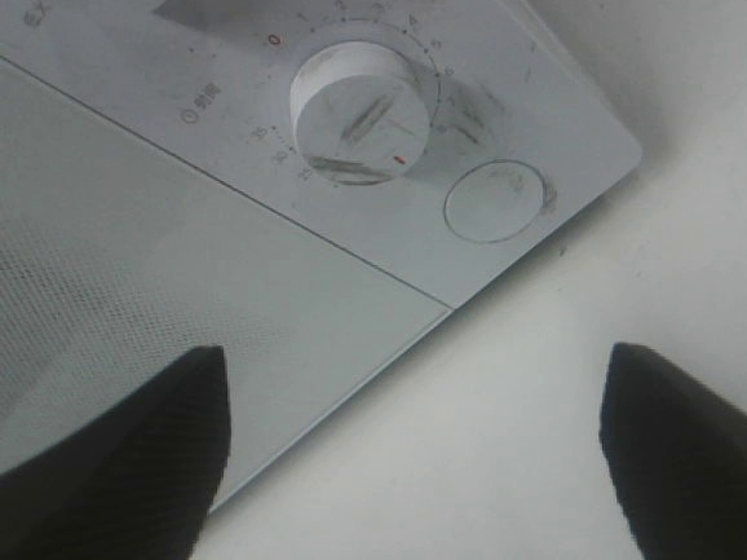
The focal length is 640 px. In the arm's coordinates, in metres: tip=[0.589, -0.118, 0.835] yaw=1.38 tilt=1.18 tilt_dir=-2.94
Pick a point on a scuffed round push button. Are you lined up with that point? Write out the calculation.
Scuffed round push button: pixel (498, 202)
Going straight down, the gripper lands at: (659, 502)
Offset right in the image ~ -0.013 m
Offset up in the image ~ 0.089 m
Image right, in the arm's axes = (cos(yaw), sin(yaw)) = (cos(1.38), sin(1.38)) = (0.190, 0.982)
Image up, in the arm's axes = (-sin(yaw), cos(yaw)) = (-0.982, 0.190)
Move = offset right * image right + offset up * image up = -0.013 * (0.190, 0.982) + 0.089 * (-0.982, 0.190) = (-0.090, 0.004) m
Goal = tip + move = (0.589, -0.118) + (-0.090, 0.004) = (0.499, -0.114) m
Distance to move = sqrt((-0.090)**2 + 0.004**2) = 0.090 m
Lined up (within 0.02 m)? 0.090 >= 0.02, so no
